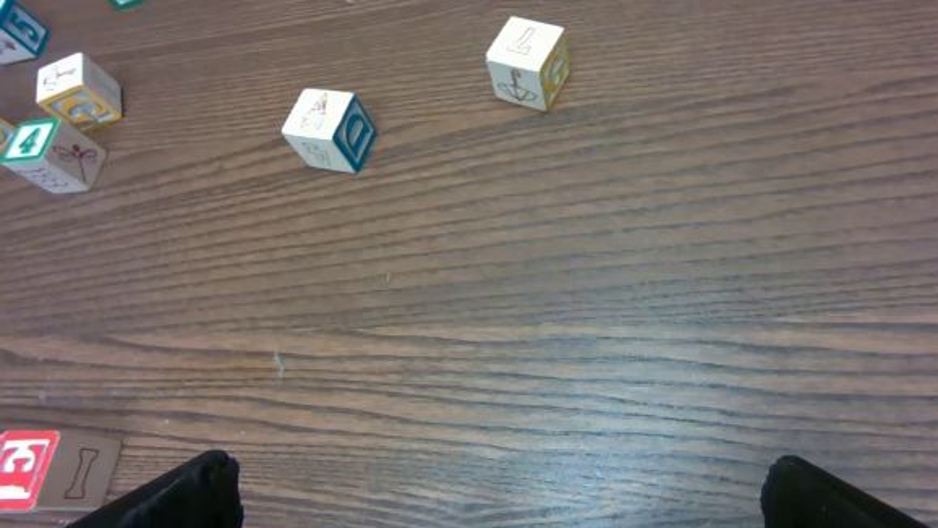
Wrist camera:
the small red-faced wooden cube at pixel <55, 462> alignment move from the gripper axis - left by 18.7 cm, down by 8.1 cm
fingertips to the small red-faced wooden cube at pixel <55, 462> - 22.3 cm
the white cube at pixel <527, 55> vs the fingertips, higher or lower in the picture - higher
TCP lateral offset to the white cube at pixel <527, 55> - right by 0.5 cm
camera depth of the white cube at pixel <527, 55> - 25.3 cm
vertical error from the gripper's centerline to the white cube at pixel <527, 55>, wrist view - up by 6.9 cm
